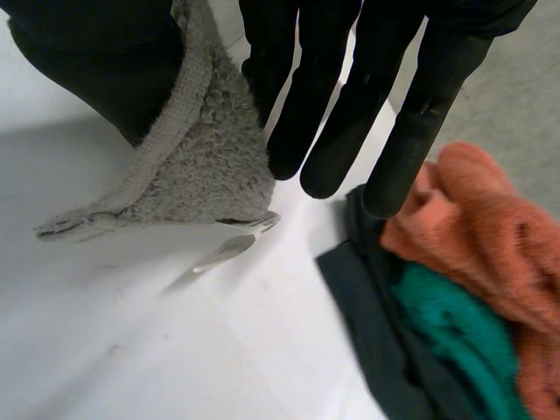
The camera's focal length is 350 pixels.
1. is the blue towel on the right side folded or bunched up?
The towel on the right is orange, not blue, and it's bunched up.
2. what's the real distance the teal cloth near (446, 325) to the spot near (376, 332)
The vector from the teal cloth near (446, 325) to the spot near (376, 332) has a length of 4.8 centimetres.
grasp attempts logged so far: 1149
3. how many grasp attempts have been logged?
1149 grasp attempts have been logged so far.
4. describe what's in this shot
A black robotic hand is over a white surface with a grey cloth and a shiny spoon-like item near it, and orange, green and dark fabrics are piled on the right.
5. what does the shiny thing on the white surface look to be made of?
Shiny metal, by the look of it
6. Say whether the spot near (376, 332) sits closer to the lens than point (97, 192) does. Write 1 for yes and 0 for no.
0
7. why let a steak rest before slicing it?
Resting helps the meat hold onto its juices so less runs out when you cut it.
